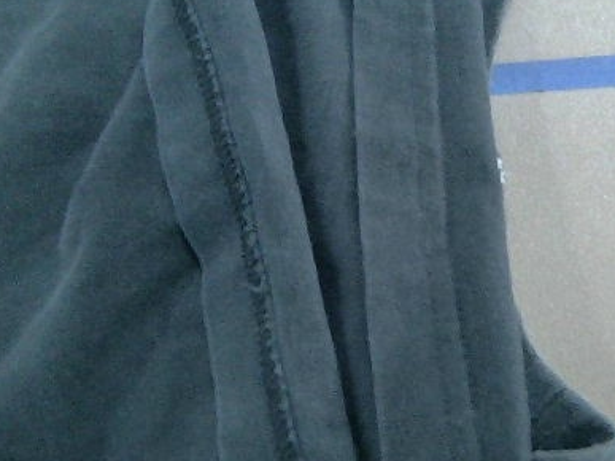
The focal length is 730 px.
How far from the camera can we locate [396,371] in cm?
14.7

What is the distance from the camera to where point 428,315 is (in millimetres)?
151

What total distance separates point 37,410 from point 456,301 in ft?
0.330

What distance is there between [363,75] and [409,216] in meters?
0.041

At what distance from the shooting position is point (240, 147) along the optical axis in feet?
0.585

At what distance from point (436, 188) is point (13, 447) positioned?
114mm

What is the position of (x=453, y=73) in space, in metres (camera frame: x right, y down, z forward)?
(0.036, -0.038, 0.180)

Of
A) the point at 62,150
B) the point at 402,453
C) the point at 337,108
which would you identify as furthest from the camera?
the point at 62,150

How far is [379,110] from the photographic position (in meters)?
0.176

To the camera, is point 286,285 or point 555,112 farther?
point 555,112

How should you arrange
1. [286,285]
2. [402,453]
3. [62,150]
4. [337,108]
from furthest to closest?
[62,150] → [337,108] → [286,285] → [402,453]

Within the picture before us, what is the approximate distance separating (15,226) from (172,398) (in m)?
0.065

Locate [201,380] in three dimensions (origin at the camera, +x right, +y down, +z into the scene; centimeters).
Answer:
(-2.5, 3.6, 17.5)

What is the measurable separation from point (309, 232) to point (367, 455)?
54 millimetres

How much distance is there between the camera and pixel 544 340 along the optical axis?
0.568 ft

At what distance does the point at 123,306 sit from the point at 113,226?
2.1 centimetres

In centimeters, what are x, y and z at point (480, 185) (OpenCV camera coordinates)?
(3.9, -1.0, 16.5)

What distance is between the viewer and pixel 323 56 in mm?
193

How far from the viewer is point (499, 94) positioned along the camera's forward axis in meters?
0.200

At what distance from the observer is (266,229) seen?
0.552 feet

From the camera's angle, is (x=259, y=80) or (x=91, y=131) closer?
(x=259, y=80)

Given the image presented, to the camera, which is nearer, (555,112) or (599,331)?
(599,331)

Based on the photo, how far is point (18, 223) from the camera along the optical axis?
20.1cm
